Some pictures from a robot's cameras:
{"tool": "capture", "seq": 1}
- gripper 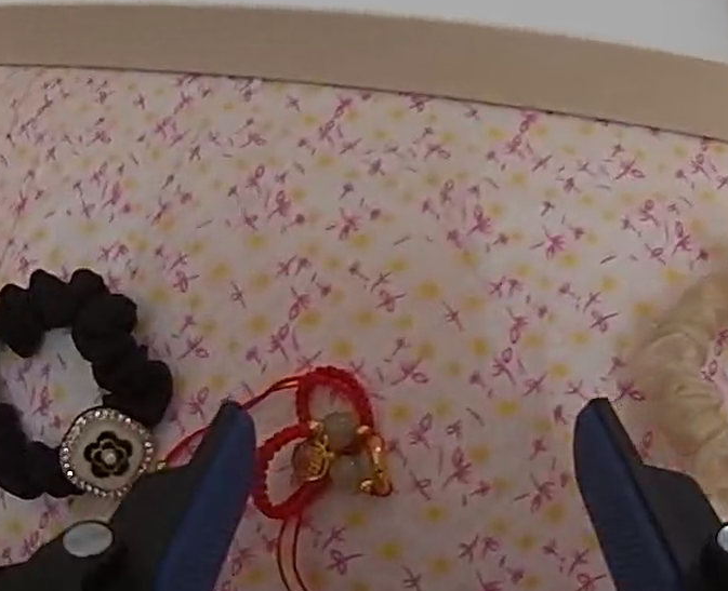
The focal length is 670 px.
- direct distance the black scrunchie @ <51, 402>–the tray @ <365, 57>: 133mm.
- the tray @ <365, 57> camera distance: 184mm.
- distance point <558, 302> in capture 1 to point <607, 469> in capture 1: 72mm.
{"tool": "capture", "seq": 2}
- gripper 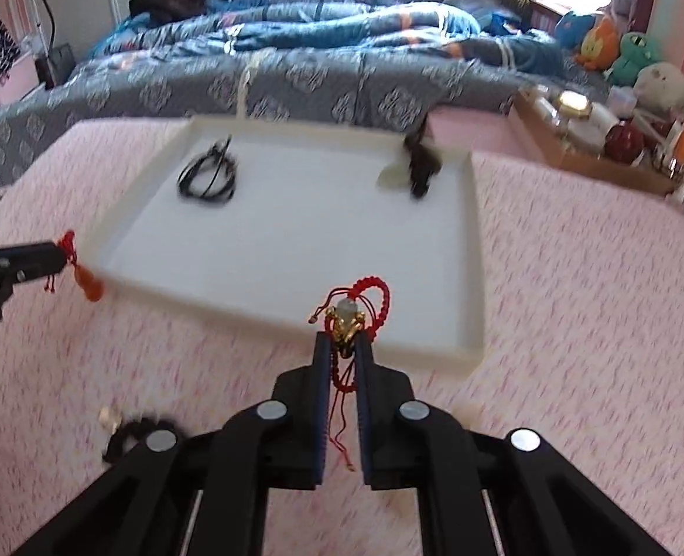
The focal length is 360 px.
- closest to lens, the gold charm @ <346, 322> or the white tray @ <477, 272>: The gold charm.
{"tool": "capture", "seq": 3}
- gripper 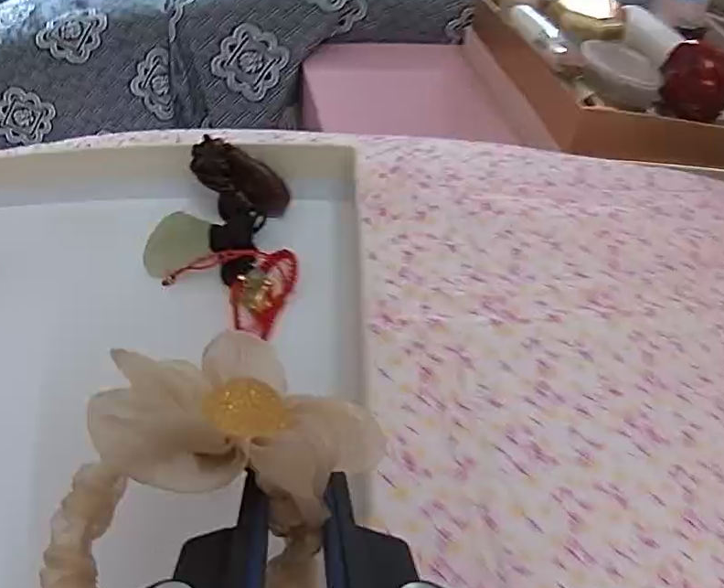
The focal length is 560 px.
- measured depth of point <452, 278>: 252mm.
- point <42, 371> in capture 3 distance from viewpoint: 201mm.
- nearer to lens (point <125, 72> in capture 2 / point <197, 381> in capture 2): Point <197, 381> in capture 2.
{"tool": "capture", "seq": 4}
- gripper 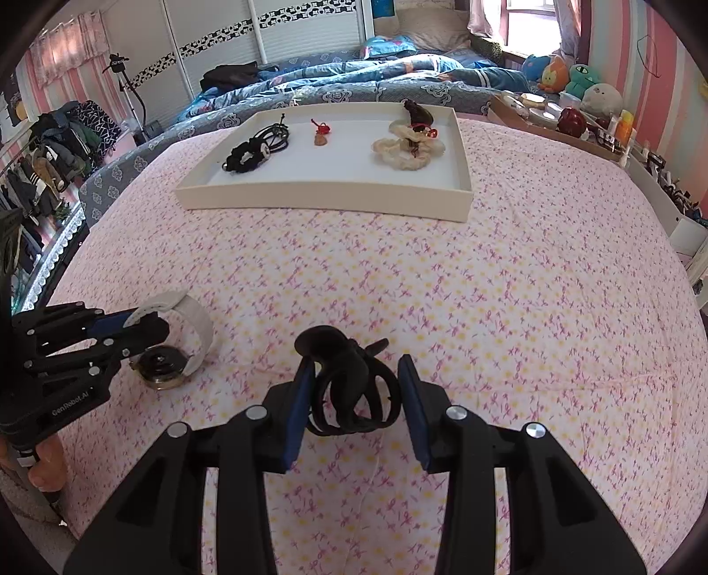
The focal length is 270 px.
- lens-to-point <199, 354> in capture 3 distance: 213mm.
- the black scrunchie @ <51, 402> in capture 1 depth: 169mm.
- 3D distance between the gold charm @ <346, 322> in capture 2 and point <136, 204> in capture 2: 301mm.
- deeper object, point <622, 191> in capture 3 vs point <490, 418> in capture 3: Point <622, 191> in capture 3.
